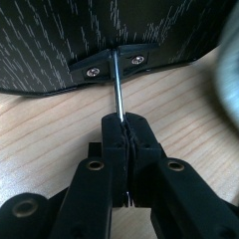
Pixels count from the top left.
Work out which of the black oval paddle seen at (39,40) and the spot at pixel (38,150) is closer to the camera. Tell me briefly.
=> The black oval paddle seen at (39,40), it seems.
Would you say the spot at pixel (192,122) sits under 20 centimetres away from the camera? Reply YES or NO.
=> YES
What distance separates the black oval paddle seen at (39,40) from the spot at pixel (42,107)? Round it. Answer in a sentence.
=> I get 6 centimetres.
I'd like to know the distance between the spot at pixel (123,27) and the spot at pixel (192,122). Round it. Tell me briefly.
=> Around 7 centimetres, point to point.
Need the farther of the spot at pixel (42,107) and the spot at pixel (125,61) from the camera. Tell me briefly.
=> The spot at pixel (42,107).
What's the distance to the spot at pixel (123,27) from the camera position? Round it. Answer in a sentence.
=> It's 8 centimetres away.
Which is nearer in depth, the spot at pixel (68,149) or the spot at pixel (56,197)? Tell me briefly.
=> The spot at pixel (56,197), I think.
